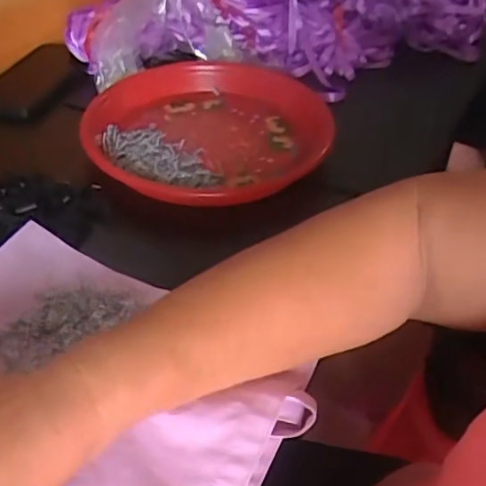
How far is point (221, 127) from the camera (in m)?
0.57
